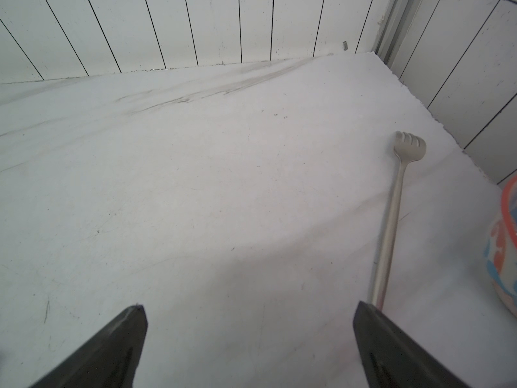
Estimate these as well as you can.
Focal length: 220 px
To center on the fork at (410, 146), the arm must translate right.
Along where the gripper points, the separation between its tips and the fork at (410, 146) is 0.166 m.
